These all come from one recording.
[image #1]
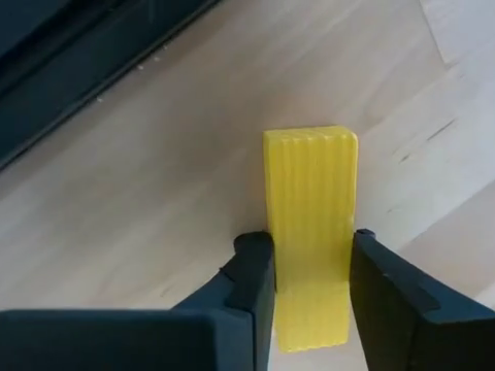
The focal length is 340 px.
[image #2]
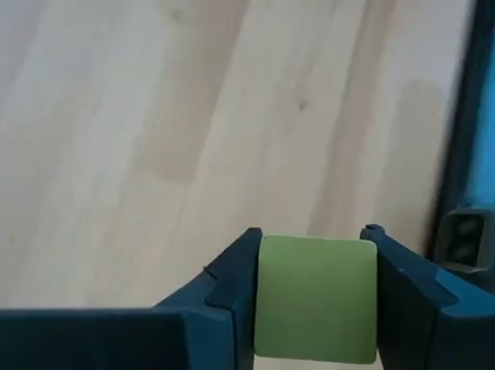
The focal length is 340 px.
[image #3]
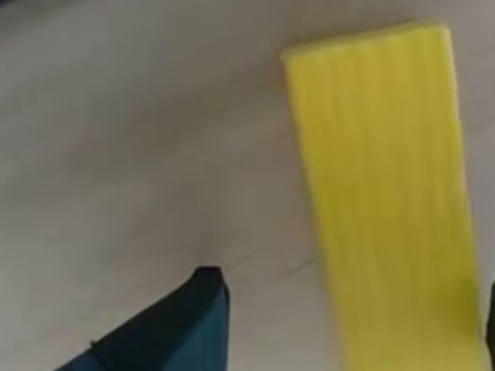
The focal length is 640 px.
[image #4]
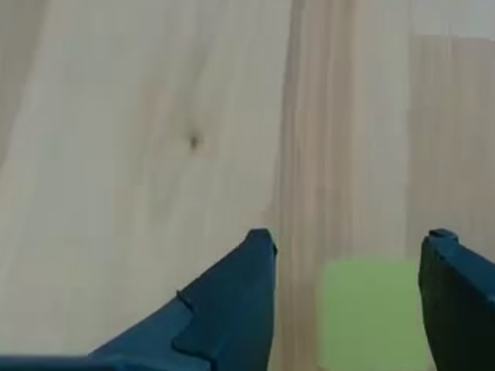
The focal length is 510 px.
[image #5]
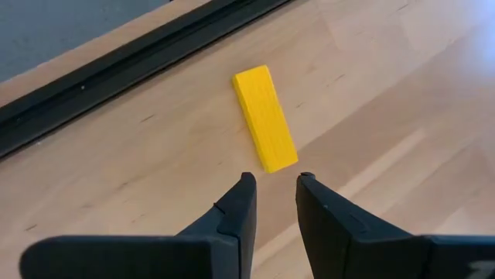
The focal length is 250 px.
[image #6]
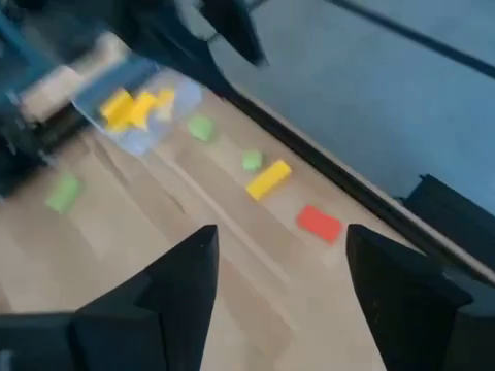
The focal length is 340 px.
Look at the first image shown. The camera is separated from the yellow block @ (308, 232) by 9.2 cm.
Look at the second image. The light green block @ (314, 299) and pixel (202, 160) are 18.8 cm apart.
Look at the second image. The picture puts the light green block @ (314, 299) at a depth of 7.8 cm.
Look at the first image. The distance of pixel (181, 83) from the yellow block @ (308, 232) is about 5.1 cm.
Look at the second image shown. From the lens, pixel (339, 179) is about 25.9 cm away.
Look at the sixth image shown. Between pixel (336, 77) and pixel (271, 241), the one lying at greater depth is pixel (336, 77).
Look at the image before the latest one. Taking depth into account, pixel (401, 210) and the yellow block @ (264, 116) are 16.1 cm apart.
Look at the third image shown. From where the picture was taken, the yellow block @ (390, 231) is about 9.8 cm away.
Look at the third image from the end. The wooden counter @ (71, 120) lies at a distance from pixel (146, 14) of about 5.2 cm.
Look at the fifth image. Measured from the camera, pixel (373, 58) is 21.3 cm away.
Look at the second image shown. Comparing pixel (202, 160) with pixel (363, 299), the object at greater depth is pixel (202, 160).
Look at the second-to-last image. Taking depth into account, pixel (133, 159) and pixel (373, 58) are 20.5 cm apart.
